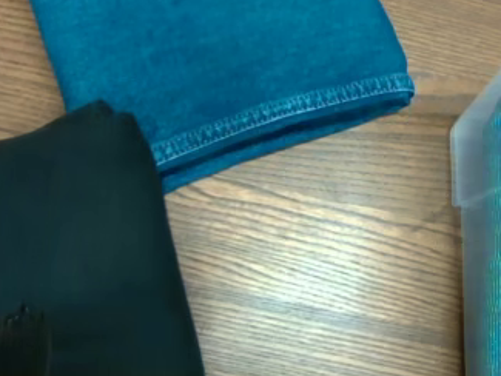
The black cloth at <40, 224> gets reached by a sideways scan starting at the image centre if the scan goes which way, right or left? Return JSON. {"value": "left"}
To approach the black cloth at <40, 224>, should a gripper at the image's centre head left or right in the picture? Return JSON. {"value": "left"}
